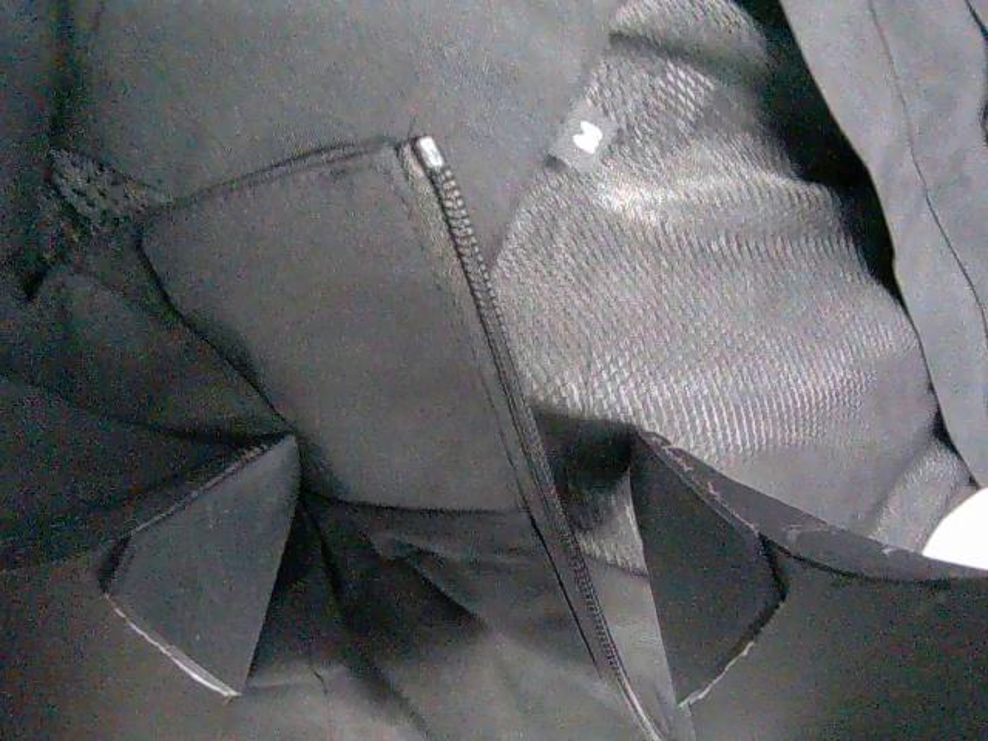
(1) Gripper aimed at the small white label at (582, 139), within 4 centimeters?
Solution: No
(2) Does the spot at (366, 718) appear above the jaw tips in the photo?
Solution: No.
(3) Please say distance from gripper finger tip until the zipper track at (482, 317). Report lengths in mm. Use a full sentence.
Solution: The distance separating the zipper track at (482, 317) from the fingertips is 47 millimeters.
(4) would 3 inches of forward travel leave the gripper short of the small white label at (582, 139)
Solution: No
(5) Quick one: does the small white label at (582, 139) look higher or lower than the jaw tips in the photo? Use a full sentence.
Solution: The small white label at (582, 139) is higher in the photo.
